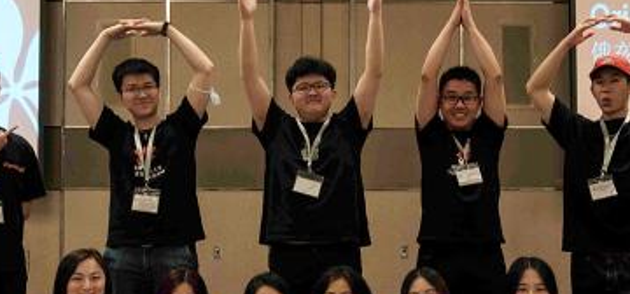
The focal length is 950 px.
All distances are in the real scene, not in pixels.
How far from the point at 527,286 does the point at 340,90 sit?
3.49 m

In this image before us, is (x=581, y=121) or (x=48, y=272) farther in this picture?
(x=48, y=272)

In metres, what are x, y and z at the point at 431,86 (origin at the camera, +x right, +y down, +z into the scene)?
(0.47, -0.24, 3.84)

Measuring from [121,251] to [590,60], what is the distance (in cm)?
388

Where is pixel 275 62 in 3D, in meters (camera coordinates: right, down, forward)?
(-0.28, -0.60, 6.74)

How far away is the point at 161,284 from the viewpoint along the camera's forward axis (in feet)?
11.7

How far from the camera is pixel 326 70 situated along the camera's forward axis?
380cm

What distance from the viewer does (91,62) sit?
397 cm

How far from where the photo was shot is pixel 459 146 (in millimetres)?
3819

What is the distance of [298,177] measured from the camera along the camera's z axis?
12.1 ft

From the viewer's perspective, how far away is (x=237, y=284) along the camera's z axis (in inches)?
261

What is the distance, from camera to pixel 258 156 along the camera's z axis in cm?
670

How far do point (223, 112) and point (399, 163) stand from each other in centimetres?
130

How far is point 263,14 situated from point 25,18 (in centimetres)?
163

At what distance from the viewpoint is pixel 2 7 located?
6526 mm

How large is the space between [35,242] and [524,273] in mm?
4160

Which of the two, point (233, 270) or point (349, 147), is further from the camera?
point (233, 270)

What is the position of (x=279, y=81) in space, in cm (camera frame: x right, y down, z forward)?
(-25, -46, 675)

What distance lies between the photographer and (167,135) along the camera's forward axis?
3.90 meters

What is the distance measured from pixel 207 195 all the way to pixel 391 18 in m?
1.80

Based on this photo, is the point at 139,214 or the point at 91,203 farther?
the point at 91,203
